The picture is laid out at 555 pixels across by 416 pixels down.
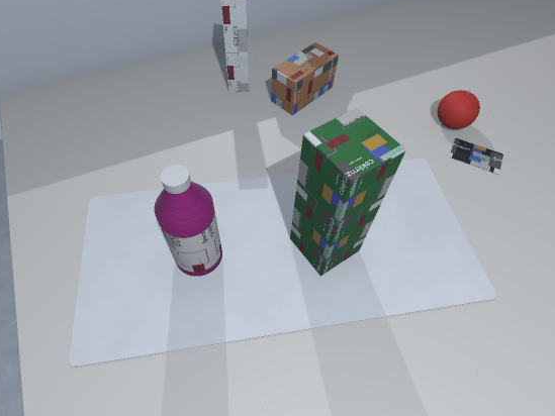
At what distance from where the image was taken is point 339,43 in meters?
0.863

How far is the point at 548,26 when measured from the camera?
93.0 cm

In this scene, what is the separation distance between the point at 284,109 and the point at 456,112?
0.309 metres

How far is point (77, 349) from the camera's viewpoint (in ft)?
1.511

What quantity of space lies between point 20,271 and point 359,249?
489mm

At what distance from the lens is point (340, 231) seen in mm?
439

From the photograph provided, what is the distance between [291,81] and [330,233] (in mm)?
341

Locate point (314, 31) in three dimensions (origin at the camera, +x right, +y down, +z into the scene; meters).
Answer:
(0.089, -0.417, 0.888)

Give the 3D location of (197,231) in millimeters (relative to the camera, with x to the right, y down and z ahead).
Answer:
(-93, 28, 432)

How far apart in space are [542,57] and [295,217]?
2.484 feet

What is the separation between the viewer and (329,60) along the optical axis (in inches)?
27.58

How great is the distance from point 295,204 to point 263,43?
0.525m

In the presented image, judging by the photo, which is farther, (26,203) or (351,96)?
(351,96)

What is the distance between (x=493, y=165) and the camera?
665 millimetres

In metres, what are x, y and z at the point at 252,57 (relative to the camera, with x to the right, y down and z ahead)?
(-0.056, -0.333, 0.824)

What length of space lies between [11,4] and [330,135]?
0.624 m

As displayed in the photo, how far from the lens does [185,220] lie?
0.415m

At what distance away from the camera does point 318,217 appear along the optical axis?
1.463 feet

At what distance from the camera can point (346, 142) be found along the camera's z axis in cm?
37.9
